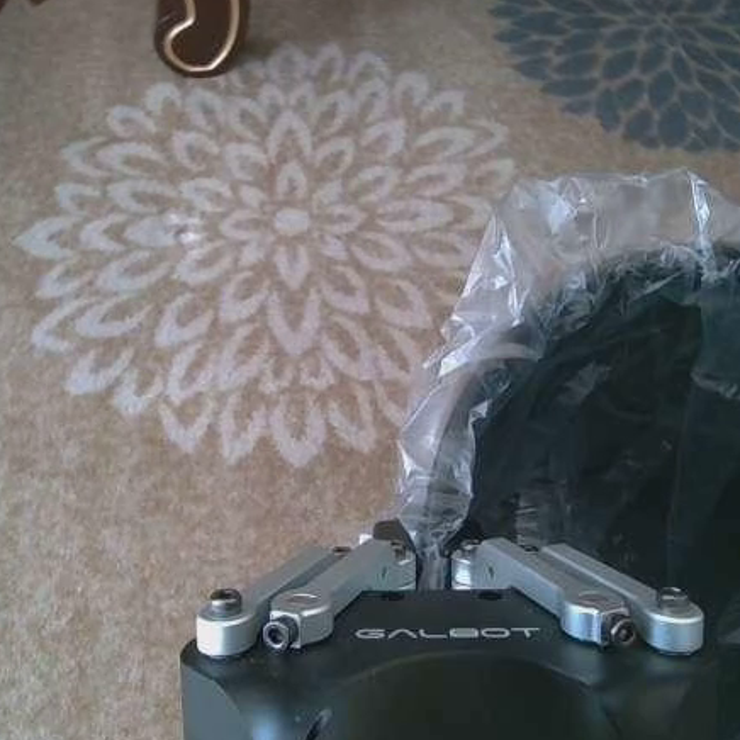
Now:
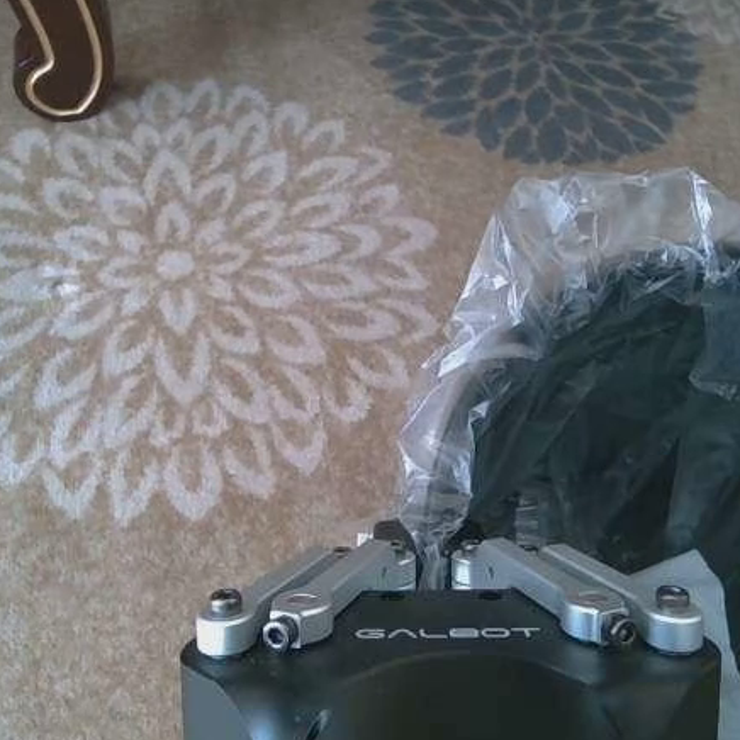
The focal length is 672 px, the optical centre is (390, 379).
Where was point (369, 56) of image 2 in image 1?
[492, 30]
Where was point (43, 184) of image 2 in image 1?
[172, 135]
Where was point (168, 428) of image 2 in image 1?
[277, 377]
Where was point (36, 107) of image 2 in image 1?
[171, 62]
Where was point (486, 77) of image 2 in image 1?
[610, 56]
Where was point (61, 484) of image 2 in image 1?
[176, 420]
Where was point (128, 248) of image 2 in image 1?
[249, 203]
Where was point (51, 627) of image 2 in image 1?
[160, 550]
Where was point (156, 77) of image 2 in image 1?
[284, 39]
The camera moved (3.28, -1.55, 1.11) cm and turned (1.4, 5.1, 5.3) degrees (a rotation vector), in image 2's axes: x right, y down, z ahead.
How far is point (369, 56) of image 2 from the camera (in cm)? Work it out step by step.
Match in image 1: (492, 30)
Lens distortion: small
With the camera's turn undone = (492, 30) rotated by (-1.4, -5.1, -5.3) degrees = (400, 48)
Parallax in x = 400 − 369 = 31 px
Pixels from centre = 400 − 390 = 10 px
Depth = (focal length × move right − pixels from centre × move ahead) ÷ parallax = (672 × 3.28 − 10 × 1.11) ÷ 31 = (2204.16 − 11.1) ÷ 31 = 2193.06 ÷ 31 = 70.7 cm
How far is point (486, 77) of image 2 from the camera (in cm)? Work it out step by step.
Match in image 1: (610, 56)
Lens distortion: small
With the camera's turn undone = (610, 56) rotated by (-1.4, -5.1, -5.3) degrees = (515, 67)
Parallax in x = 515 − 486 = 29 px
Pixels from centre = 515 − 390 = 125 px
Depth = (focal length × move right − pixels from centre × move ahead) ÷ parallax = (672 × 3.28 − 125 × 1.11) ÷ 29 = (2204.16 − 138.75) ÷ 29 = 2065.41 ÷ 29 = 71.2 cm
